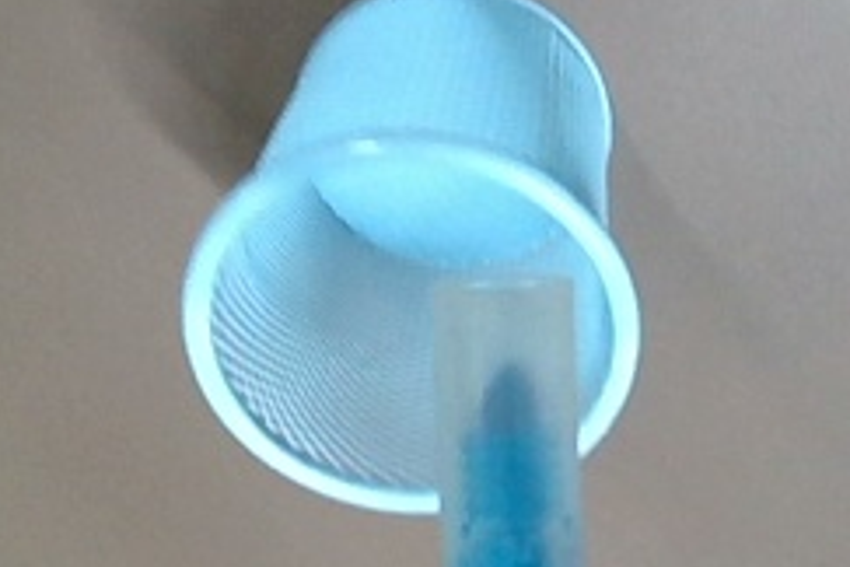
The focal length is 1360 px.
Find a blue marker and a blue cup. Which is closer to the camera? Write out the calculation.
Blue marker: at (505, 334), depth ≈ 14.2 cm
Blue cup: at (435, 152), depth ≈ 24.2 cm
Compare the depths: 14.2 < 24.2
Closer: blue marker
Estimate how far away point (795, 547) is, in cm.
42.2
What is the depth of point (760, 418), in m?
0.396
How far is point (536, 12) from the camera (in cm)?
32.7
